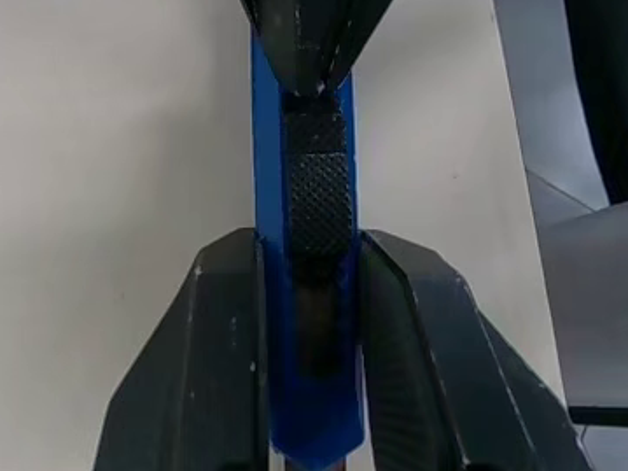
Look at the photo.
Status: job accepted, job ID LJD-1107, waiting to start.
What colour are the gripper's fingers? Black or very dark grey.
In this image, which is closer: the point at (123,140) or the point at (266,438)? the point at (266,438)
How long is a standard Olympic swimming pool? A standard Olympic swimming pool is 50 metres long.
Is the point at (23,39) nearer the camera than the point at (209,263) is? no
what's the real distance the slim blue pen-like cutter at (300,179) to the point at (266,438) ~1.6 inches
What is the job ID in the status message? The job ID is LJD-1107.
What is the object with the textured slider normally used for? It looks like a retractable cutter, which is normally used for cutting things like paper, tape or cardboard.
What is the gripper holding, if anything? It is holding a slim blue object with a textured black slider, which looks like a utility knife.
